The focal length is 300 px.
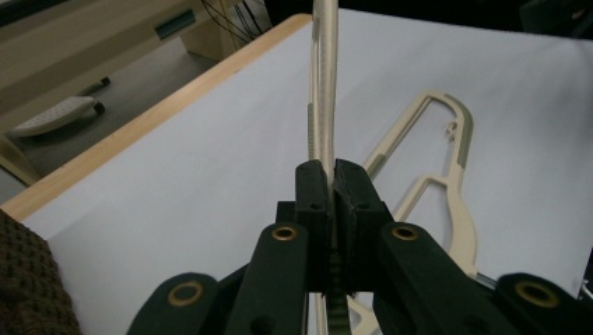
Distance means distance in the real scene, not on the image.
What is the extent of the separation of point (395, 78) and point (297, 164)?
201mm

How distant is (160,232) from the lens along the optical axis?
1.056ft

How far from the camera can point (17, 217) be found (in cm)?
39.7

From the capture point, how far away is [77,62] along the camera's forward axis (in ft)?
4.039

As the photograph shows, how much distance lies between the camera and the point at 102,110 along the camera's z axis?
1709 millimetres

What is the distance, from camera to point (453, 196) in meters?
0.287

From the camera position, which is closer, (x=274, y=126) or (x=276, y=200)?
(x=276, y=200)

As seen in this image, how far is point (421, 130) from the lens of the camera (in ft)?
1.166

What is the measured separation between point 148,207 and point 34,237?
0.112m

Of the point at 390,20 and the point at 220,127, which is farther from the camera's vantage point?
the point at 390,20

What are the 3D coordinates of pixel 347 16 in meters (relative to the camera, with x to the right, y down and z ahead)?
(0.100, -0.301, 0.598)

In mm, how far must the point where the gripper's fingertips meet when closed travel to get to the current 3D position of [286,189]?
220

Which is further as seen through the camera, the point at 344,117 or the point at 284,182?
the point at 344,117

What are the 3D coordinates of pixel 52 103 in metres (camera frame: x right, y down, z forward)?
(-0.991, -0.259, 1.220)

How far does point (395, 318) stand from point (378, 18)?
1.972ft

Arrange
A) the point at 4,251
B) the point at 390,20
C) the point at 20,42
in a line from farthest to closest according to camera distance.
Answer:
the point at 20,42 > the point at 390,20 > the point at 4,251

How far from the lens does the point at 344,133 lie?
375 mm

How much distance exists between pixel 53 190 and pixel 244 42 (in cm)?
155.1

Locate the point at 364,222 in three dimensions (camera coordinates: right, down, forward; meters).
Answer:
(0.017, 0.014, 0.075)

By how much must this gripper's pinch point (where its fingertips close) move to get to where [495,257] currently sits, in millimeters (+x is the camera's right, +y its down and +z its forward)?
(152, 66, 131)

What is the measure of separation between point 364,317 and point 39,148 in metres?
1.944

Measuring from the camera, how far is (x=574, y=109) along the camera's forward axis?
1.091ft

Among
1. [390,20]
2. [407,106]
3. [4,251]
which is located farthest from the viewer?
[390,20]

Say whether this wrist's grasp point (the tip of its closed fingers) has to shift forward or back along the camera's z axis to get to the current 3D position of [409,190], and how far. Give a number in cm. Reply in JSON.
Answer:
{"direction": "forward", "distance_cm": 19.0}

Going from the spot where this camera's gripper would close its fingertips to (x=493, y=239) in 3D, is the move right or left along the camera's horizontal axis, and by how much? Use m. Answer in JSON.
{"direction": "right", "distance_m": 0.156}

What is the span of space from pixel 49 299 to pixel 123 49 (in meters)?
1.388

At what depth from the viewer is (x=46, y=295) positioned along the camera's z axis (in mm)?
248
